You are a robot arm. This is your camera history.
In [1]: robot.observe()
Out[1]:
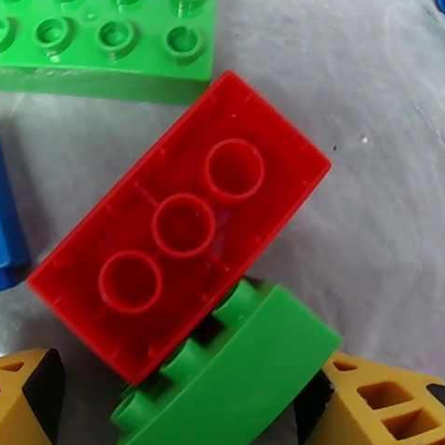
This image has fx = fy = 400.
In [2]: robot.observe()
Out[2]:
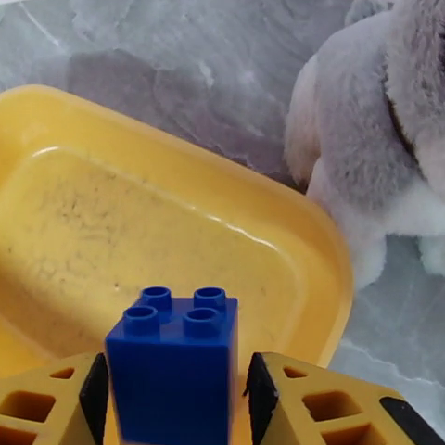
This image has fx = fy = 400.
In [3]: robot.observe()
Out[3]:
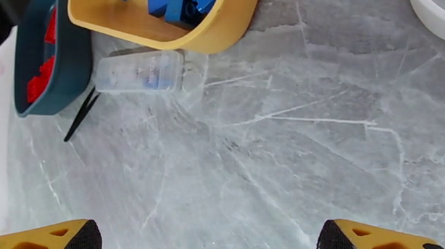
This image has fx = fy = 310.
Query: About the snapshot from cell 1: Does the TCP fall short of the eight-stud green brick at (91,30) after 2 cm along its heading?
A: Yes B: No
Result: A: Yes
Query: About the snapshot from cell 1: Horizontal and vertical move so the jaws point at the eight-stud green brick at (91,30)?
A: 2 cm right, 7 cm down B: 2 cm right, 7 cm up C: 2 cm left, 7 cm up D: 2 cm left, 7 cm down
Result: C: 2 cm left, 7 cm up
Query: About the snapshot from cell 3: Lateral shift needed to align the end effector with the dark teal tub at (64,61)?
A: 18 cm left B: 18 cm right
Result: A: 18 cm left
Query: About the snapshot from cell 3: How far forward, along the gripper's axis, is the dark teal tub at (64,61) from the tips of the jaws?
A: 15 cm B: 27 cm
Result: B: 27 cm
